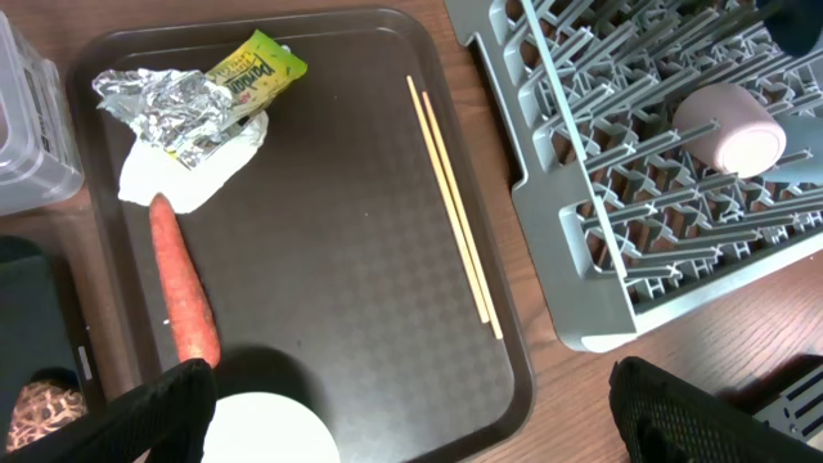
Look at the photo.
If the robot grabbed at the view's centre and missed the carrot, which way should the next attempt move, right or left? left
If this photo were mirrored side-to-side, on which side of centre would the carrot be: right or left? right
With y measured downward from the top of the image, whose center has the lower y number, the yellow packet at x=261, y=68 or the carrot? the yellow packet
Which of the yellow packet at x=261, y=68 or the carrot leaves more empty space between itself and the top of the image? the carrot
